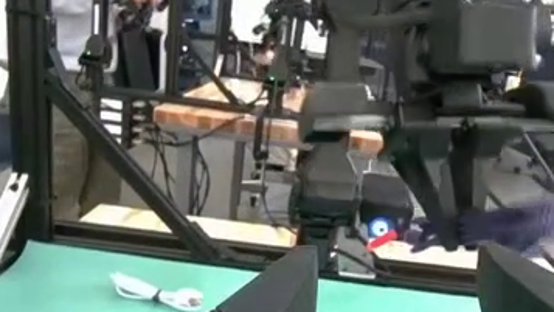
- Check: point column 48, row 81 nearer than 300 millimeters to camera? Return a boolean.
- False
- Check: point column 384, row 258 nearer than 600 millimeters to camera? Return a boolean.
- False
- Check: point column 191, row 277 nearer than 1000 millimeters to camera? Return a boolean.
- True
- Check: point column 197, row 292 nearer than 1000 millimeters to camera? Return a boolean.
- True
- Check: point column 326, row 182 nearer than 300 millimeters to camera? Return a boolean.
- False
- Check: point column 186, row 187 nearer than 1000 millimeters to camera? Return a boolean.
- False
- Estimate depth: point column 322, row 177. I need it in mm. Answer in a sentence.
- As far as I can tell, point column 322, row 177 is 658 millimeters from the camera.
- Compute the norm of the vector from point column 322, row 177 to point column 384, row 258. I need it in mm. Answer in a sentence.
- The direct distance between point column 322, row 177 and point column 384, row 258 works out to 167 millimeters.
